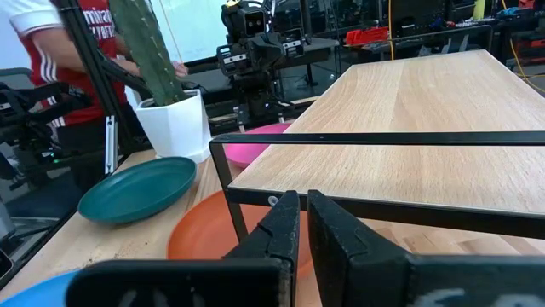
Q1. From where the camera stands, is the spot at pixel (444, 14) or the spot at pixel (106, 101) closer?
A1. the spot at pixel (106, 101)

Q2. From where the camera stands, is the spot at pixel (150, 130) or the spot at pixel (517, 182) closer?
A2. the spot at pixel (517, 182)

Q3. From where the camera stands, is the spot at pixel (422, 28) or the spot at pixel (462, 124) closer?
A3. the spot at pixel (462, 124)

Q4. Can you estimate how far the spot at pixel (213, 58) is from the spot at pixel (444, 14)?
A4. 244.9cm

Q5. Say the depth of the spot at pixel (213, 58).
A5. 339.5cm

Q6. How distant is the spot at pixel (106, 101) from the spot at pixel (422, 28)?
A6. 231.9cm

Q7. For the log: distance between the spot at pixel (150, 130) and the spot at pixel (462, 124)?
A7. 54.6cm

